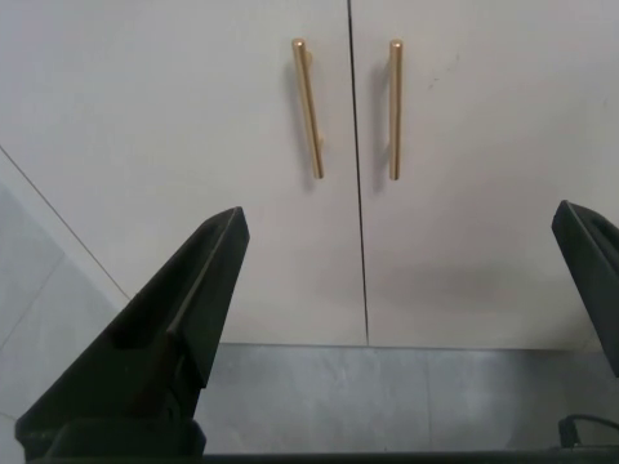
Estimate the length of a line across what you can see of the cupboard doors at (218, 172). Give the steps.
True size ≈ 35.7 cm
Edge pixels: (23, 172), (355, 172)
Apparent size = 355 − 23 = 332 px
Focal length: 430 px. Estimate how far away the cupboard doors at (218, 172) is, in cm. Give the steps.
Distance from the camera = focal length × true size / apparent size = 430 × 35.7 / 332 = 46.2 cm
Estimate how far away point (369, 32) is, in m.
0.330
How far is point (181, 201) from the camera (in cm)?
48.0
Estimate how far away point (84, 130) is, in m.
0.407
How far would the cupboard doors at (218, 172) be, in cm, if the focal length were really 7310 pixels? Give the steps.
Distance from the camera = focal length × true size / apparent size = 7310 × 35.7 / 332 = 786.0 cm
